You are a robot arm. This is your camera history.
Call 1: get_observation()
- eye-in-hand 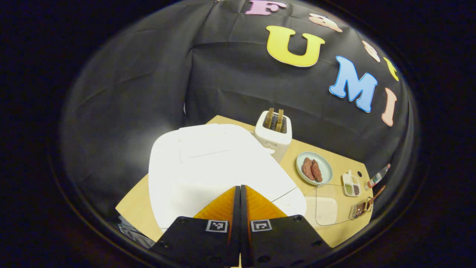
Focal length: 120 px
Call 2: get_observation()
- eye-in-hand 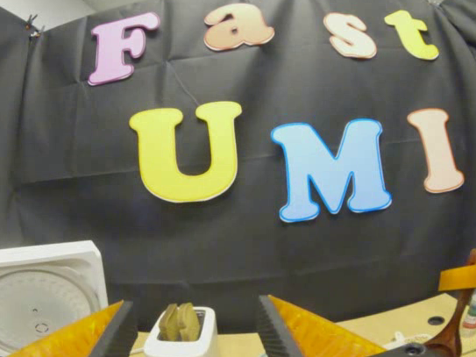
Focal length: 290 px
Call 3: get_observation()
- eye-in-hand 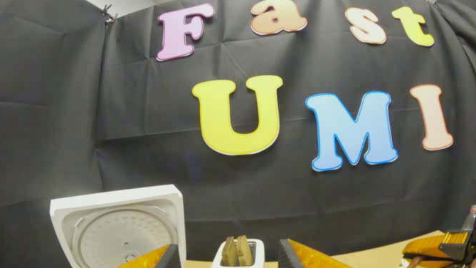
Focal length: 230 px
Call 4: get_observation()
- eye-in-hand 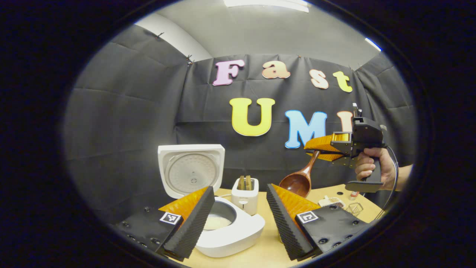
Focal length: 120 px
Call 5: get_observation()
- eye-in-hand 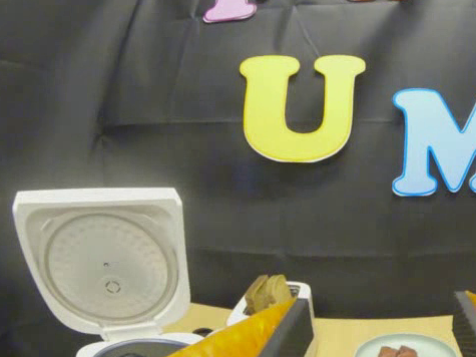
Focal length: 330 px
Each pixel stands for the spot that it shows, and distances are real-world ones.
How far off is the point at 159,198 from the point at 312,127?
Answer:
That's roughly 0.54 m.
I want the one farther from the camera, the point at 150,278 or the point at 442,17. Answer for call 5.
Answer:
The more distant is the point at 442,17.
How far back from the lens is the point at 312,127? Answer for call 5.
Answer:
Depth: 0.85 m.
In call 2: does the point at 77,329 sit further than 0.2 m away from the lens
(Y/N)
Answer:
N.
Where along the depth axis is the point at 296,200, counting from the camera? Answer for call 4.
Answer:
Looks like 0.09 m.
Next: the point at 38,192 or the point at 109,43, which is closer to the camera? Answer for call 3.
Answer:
The closer one is the point at 38,192.
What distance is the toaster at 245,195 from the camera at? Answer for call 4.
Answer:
It's 0.49 m away.
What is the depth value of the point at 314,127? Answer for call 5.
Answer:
Roughly 0.85 m from the viewpoint.
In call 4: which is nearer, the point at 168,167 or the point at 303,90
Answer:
That would be the point at 168,167.
